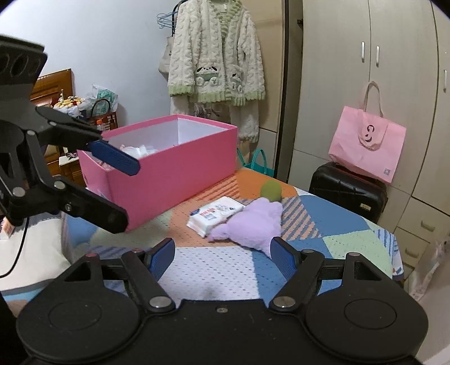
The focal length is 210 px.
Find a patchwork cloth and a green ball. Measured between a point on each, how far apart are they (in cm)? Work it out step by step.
Patchwork cloth: at (205, 270), depth: about 24.8 cm
Green ball: at (270, 190), depth: about 36.3 cm
Difference in the image plane: about 14.7 cm
Depth difference = 36.3 - 24.8 = 11.5 cm
Distance = sqrt(difference in the image plane^2 + depth difference^2) = sqrt(14.7^2 + 11.5^2) = 18.7 cm
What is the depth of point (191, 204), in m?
0.368
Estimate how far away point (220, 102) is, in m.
1.046
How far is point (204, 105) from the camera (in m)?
1.454
